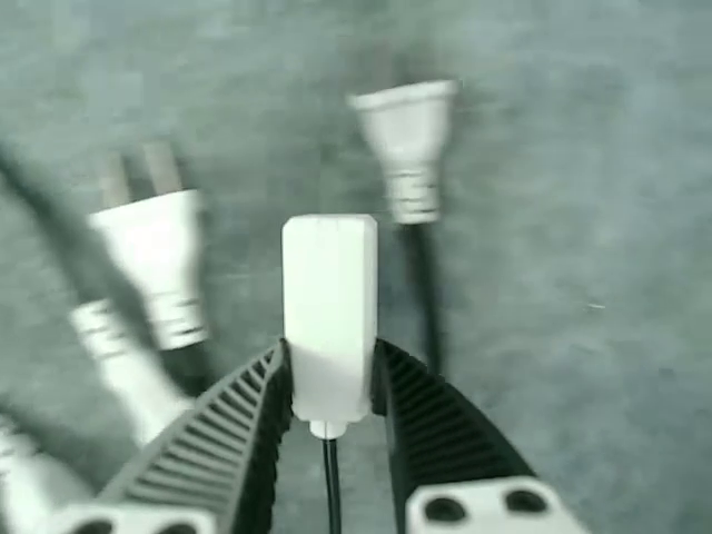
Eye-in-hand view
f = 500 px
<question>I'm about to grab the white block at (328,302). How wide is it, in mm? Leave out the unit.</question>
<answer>22</answer>
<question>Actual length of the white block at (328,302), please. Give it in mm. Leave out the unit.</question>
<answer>55</answer>
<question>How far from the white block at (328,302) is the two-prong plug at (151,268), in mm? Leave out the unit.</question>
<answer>48</answer>
